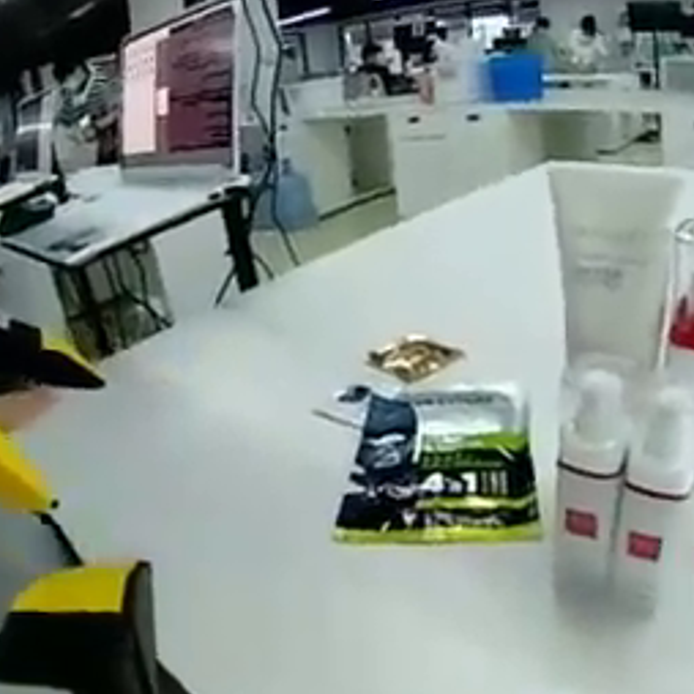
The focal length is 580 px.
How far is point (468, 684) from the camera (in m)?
0.209
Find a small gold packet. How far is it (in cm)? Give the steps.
Pixel: (413, 359)
Endpoints: (382, 370), (448, 344)
Size in pixels = √((448 − 382)² + (370 − 344)²) = 71 px
Real size ≈ 6.4 cm
Depth = focal length × real size ÷ size in pixels = 580 × 6.4 ÷ 71 = 52.3 cm
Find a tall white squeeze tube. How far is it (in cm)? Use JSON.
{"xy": [613, 211], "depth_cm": 23.5}
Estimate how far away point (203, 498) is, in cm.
34.3
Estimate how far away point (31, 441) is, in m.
0.415
